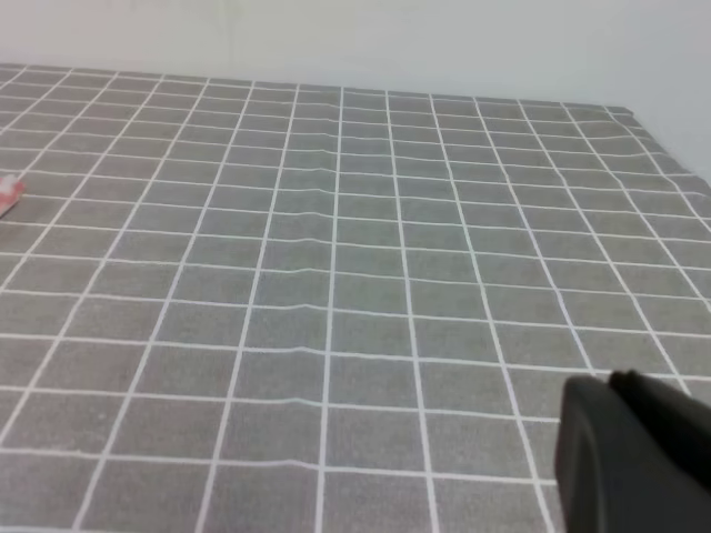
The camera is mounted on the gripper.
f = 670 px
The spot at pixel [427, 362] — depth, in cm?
35.8
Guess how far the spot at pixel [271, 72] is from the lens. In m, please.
0.710
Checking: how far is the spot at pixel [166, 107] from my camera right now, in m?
0.626
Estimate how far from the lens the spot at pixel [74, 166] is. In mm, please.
507
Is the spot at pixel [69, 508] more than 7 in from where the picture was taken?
yes
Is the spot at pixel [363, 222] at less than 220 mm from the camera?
no
